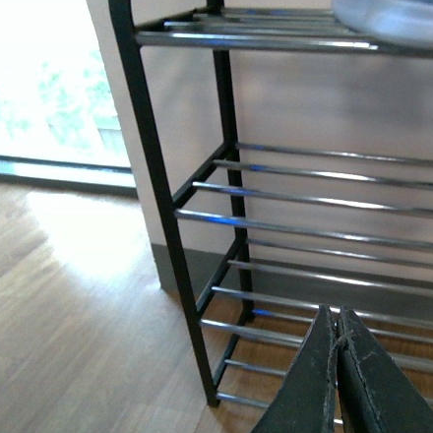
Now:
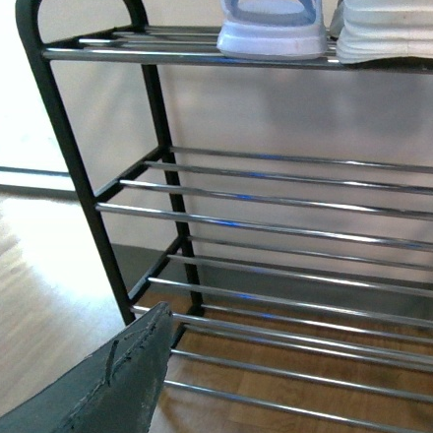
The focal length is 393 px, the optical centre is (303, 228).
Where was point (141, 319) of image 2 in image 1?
on the gripper
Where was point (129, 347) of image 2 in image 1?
on the gripper
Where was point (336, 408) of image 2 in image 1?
hidden
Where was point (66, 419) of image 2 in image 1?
on the gripper
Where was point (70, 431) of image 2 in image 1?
on the gripper
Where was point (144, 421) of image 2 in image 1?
on the gripper
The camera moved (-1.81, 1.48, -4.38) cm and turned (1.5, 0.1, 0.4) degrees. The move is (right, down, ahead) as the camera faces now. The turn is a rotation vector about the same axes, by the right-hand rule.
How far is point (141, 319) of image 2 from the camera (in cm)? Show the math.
Match in image 1: it moves with the camera, so can't triangulate
Depth ≈ 8.9 cm
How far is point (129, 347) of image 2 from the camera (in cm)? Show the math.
Match in image 1: it moves with the camera, so can't triangulate
Depth ≈ 7.9 cm
